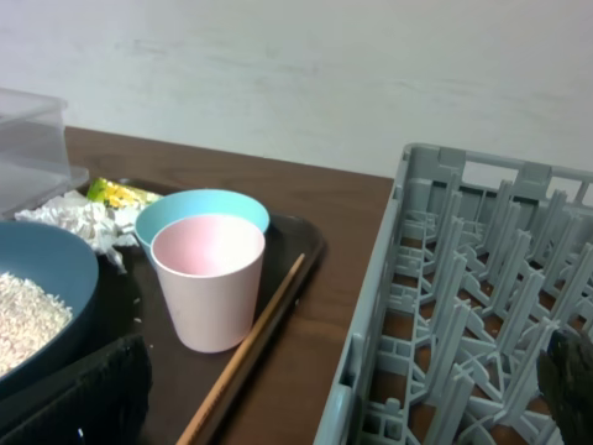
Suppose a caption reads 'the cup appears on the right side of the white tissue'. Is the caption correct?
yes
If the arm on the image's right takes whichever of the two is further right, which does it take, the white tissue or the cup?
the cup
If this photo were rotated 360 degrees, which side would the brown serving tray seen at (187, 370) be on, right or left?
left
